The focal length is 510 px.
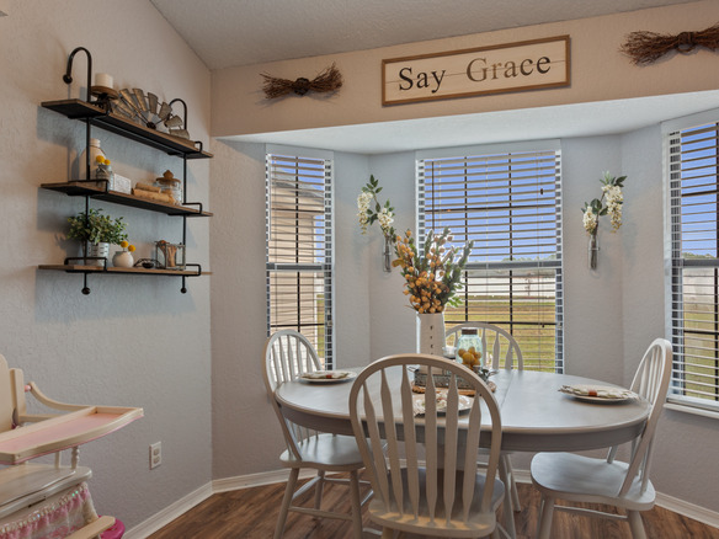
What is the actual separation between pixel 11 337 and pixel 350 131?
6.28ft

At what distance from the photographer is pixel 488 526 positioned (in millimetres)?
1592

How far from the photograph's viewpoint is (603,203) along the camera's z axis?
2988 mm

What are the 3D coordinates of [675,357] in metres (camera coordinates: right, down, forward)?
(1.75, 0.49, 2.70)

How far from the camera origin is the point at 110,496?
239cm

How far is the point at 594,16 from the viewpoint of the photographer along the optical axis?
2.43 metres

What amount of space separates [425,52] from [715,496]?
9.06 feet

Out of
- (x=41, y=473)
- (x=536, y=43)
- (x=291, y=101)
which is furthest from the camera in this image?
(x=291, y=101)

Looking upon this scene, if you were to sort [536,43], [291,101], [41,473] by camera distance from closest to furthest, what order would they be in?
[41,473] → [536,43] → [291,101]

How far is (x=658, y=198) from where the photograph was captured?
277 cm

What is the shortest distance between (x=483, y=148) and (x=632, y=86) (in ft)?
3.51

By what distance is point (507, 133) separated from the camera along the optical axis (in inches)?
120

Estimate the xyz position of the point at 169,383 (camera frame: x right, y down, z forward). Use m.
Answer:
(-1.01, 0.61, 2.82)

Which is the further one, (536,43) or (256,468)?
(256,468)

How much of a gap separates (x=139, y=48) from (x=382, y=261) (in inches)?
72.6

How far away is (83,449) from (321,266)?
1.72 meters

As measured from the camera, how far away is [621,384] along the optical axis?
117 inches

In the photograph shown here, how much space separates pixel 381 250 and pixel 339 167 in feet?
2.07

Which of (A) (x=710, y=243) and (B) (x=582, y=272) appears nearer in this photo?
(A) (x=710, y=243)

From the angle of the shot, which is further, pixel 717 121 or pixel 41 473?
pixel 717 121

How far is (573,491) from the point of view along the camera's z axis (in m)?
1.79

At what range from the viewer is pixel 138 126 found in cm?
234

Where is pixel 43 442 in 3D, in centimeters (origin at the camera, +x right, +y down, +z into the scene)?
(-84, 47, 145)
